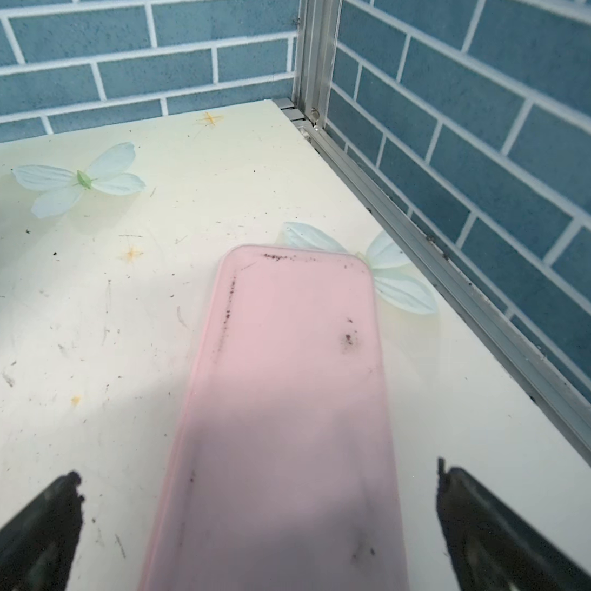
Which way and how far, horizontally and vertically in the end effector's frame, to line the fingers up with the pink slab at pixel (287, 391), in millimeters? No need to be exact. Shift 16 mm to the right and 28 mm down.
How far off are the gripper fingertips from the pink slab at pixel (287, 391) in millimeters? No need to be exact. Looks like 71 mm.
